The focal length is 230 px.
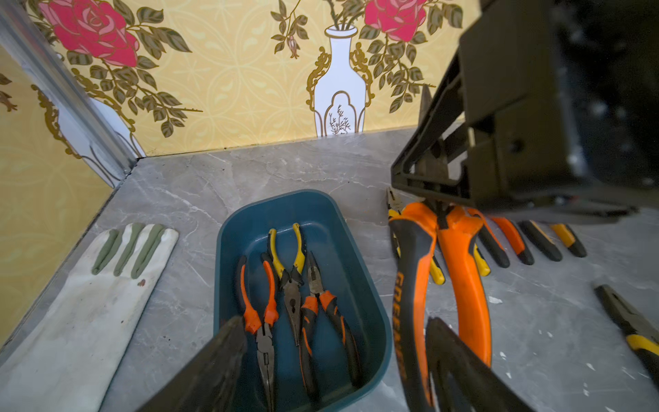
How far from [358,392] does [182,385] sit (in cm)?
16.9

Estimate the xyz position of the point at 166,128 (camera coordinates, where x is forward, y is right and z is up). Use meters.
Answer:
(0.536, -0.385, 0.155)

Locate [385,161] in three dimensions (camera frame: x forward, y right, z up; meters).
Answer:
(0.493, 0.115, 0.076)

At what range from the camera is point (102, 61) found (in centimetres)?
43.5

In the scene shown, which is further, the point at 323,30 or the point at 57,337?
the point at 323,30

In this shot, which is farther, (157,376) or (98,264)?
(98,264)

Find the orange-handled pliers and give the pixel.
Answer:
(464,286)

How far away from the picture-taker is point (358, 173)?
0.471 meters

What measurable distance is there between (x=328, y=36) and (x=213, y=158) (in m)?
0.352

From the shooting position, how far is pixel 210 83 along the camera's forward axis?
488 mm

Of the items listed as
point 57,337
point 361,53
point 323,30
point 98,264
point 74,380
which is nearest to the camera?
point 74,380

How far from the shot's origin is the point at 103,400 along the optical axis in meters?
0.247

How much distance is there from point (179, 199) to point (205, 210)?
6.9cm

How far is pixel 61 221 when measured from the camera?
423 mm

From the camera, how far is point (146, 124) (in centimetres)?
52.4

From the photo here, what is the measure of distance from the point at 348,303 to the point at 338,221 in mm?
100

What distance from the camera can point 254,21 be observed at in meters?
0.430

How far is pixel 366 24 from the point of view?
45.6 cm
